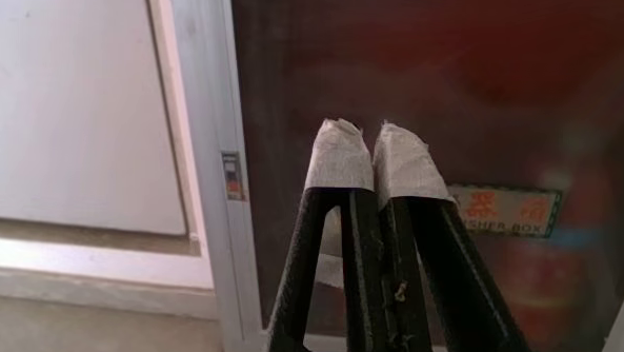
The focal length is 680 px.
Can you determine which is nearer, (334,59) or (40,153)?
(334,59)

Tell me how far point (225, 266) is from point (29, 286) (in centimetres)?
62.7

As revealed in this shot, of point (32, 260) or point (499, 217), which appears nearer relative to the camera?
point (499, 217)

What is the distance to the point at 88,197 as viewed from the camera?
52.75 inches

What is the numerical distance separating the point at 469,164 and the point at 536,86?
0.14 meters

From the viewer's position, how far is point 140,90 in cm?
115.6

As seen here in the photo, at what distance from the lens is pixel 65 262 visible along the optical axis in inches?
56.34

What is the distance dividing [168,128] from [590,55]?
0.71 m

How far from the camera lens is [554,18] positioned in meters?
0.74

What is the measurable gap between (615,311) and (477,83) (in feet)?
1.51

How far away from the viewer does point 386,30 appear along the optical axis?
0.78 m

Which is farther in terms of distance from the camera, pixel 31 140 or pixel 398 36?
pixel 31 140

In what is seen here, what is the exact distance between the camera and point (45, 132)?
1.24 meters

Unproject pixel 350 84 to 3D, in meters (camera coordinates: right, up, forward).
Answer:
(0.048, 0.111, 0.838)

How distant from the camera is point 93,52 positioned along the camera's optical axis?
1116 millimetres

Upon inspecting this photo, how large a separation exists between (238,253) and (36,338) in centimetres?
63.6

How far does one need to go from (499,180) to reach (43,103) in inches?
30.94

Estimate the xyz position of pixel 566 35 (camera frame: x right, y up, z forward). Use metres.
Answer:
(0.281, 0.155, 0.754)

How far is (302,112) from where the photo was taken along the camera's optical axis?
2.887 feet

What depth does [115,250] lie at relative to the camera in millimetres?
1379

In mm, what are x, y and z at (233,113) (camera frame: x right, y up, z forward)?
(-102, 81, 889)
